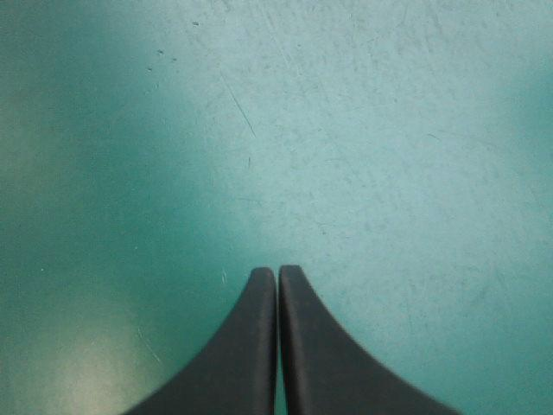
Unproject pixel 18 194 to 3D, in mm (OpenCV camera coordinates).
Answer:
(-146, 5, 247)

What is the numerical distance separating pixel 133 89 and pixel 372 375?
0.236m

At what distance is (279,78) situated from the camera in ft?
0.860

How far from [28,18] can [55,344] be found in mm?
199

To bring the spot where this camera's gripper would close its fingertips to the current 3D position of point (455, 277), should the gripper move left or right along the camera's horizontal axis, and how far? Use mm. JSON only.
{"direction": "right", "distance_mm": 96}

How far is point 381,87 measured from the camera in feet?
0.849

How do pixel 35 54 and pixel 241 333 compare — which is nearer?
pixel 241 333

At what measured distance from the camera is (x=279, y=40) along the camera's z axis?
268mm

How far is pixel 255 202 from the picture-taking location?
24.4cm

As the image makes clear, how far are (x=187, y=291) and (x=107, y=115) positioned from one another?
0.116 metres

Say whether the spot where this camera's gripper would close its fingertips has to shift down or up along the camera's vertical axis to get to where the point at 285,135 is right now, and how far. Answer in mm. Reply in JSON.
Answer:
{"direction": "up", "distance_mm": 62}

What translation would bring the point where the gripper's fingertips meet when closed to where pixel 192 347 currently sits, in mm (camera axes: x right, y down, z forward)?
(-44, 53, 106)

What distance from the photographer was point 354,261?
0.770 feet

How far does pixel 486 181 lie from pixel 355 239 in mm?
82

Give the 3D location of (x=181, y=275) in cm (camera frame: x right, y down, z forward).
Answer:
(-5.1, 4.9, 23.5)

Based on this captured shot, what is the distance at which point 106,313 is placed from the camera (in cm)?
23.1

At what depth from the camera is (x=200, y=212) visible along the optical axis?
243mm

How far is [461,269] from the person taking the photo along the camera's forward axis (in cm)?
23.2

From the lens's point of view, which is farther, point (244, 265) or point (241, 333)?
point (244, 265)

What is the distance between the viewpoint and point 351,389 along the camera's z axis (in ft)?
0.208

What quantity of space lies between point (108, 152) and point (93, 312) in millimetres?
90

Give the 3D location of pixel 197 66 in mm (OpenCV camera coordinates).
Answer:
(-47, -74, 265)

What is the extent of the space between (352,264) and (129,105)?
0.528ft

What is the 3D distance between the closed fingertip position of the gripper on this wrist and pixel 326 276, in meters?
0.118
